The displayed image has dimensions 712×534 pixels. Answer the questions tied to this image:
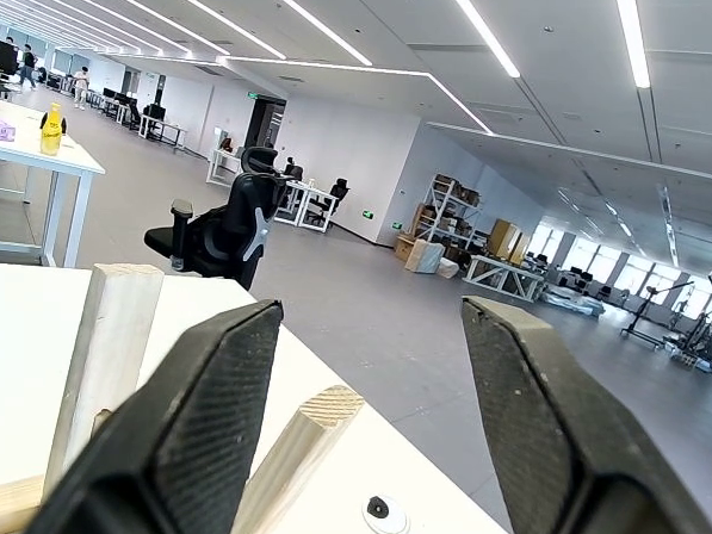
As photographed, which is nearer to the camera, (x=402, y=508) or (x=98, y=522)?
(x=98, y=522)

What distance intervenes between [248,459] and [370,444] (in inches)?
18.86

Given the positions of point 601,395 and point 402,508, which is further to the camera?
point 402,508

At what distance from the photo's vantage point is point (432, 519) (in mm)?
416

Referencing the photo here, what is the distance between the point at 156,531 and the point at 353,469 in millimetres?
450

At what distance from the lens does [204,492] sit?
0.067 metres

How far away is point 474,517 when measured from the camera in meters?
0.437

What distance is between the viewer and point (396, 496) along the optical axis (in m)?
0.432

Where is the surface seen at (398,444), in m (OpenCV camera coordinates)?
(0.065, 0.268, 0.531)

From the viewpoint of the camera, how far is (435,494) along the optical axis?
458mm

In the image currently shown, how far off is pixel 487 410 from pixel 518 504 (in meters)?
0.018

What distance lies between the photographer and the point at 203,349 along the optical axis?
0.222 ft

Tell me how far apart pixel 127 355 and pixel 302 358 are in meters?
0.475

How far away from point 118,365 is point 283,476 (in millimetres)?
131

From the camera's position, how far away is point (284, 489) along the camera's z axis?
0.157m

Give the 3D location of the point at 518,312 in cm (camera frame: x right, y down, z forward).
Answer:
(3.6, 1.0, 8.0)

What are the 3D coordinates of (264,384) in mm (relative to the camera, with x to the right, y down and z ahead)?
(-24, 31, 94)

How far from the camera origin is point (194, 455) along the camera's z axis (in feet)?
0.210

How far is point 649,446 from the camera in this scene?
1.94 inches

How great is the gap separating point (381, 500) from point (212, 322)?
0.438 metres
